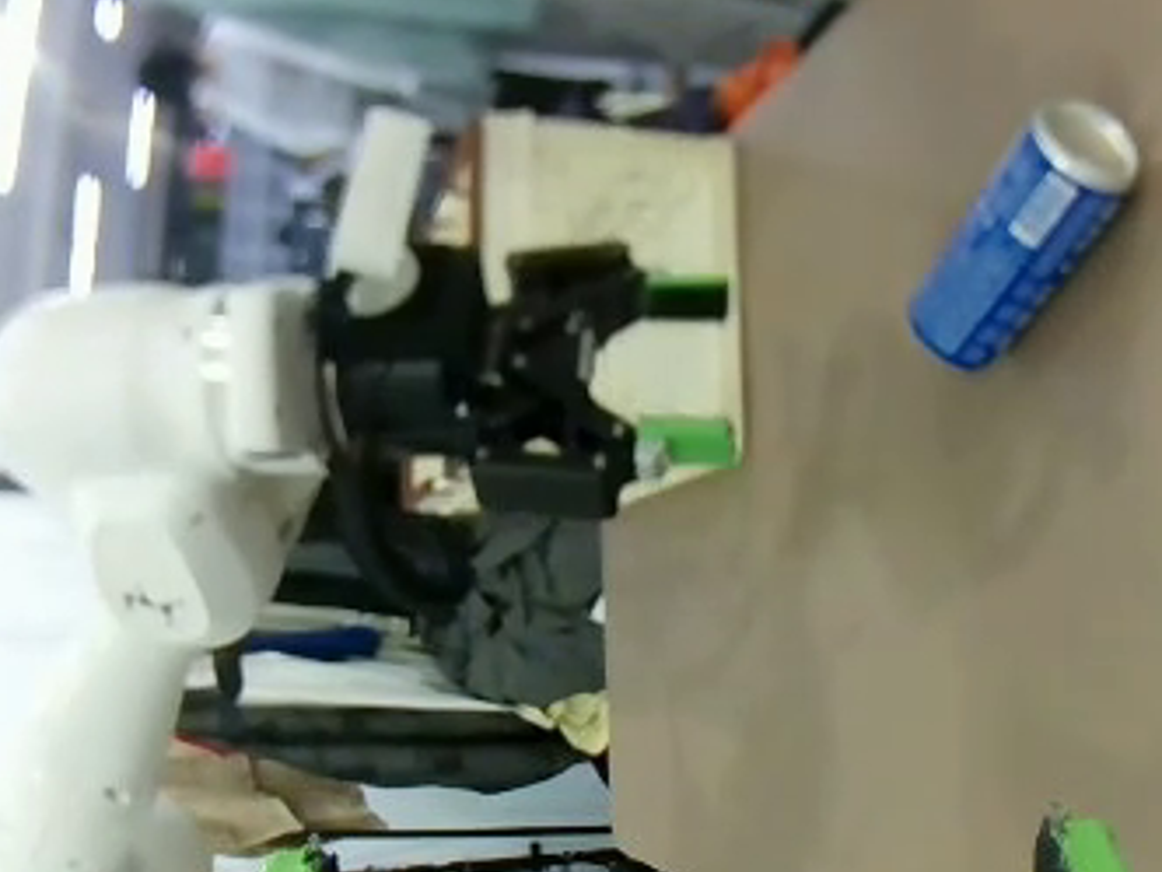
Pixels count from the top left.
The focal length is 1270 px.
Prompt: What does the blue can measure across? Use centimeters. A rough figure will do.
Response: To fit around the blue can, the fingers should spread 5 centimeters.

